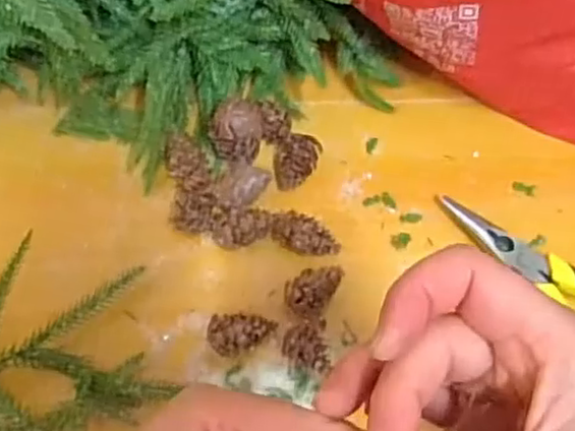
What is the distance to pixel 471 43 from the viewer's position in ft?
1.237

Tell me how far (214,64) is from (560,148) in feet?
0.737

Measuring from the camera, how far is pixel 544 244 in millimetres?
420

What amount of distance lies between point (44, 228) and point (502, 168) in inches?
10.94

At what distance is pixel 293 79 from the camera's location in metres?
0.456

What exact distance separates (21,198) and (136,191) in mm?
66

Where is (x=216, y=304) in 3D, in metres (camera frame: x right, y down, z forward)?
(-0.040, 0.050, 0.400)

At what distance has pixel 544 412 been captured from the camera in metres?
0.196

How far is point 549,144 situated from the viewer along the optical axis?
0.452 metres

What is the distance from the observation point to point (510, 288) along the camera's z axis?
0.665ft

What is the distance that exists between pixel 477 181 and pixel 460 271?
0.803 ft

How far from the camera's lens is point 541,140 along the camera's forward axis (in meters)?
0.451

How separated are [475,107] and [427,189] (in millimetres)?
70

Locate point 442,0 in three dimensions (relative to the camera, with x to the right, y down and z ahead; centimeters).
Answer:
(7.6, -10.6, 34.8)

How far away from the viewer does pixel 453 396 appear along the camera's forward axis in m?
0.238

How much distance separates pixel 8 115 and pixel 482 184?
0.293 meters

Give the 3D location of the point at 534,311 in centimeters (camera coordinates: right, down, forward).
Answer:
(7.0, 2.7, 20.1)

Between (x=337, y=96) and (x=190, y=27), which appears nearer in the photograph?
(x=190, y=27)

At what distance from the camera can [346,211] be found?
425mm

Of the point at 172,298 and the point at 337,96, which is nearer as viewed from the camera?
the point at 172,298
